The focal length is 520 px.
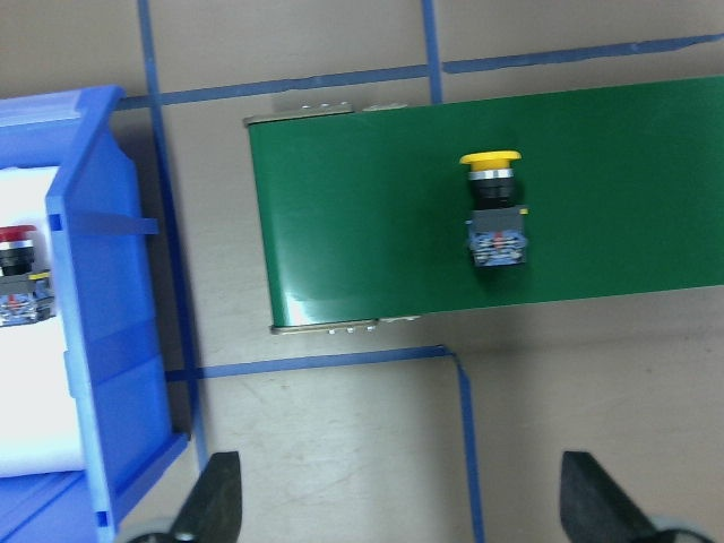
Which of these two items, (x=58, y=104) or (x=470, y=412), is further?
(x=470, y=412)

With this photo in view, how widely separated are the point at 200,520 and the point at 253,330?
1.175 feet

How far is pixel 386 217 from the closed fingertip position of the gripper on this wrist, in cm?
24.5

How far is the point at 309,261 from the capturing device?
388 millimetres

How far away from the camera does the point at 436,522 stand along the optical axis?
1.550 feet

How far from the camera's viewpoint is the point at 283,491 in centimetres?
47.4

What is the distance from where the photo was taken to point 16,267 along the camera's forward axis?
410mm

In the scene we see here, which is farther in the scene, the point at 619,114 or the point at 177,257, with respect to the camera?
the point at 177,257

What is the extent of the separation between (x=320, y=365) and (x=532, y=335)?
0.187 metres

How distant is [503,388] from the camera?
462 millimetres

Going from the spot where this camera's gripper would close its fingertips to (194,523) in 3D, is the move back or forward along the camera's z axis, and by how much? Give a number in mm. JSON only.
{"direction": "back", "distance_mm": 50}

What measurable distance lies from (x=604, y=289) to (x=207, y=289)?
1.060 feet

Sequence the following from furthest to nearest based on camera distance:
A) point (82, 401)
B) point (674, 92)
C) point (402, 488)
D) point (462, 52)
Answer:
1. point (402, 488)
2. point (462, 52)
3. point (674, 92)
4. point (82, 401)

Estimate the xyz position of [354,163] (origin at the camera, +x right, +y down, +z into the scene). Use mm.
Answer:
(-7, -80, 381)

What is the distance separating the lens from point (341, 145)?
38.0 centimetres

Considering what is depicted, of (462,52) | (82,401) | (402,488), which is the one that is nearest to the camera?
(82,401)

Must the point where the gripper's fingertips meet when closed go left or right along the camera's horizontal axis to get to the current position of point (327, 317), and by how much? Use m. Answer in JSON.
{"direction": "left", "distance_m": 0.040}

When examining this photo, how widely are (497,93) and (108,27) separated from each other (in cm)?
33.6

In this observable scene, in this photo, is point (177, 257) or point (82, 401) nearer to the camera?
point (82, 401)

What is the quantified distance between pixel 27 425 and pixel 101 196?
0.716 ft

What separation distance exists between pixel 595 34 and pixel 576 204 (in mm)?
164

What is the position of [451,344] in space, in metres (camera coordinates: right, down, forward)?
(0.076, 0.062, 0.460)

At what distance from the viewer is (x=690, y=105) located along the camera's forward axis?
0.372 metres

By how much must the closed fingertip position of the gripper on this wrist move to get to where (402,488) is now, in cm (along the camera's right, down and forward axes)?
(2.1, 13.5, 31.1)

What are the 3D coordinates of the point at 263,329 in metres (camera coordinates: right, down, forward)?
(-0.090, 0.050, 0.464)

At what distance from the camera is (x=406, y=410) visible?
0.466 meters

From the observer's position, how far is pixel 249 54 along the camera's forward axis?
445mm
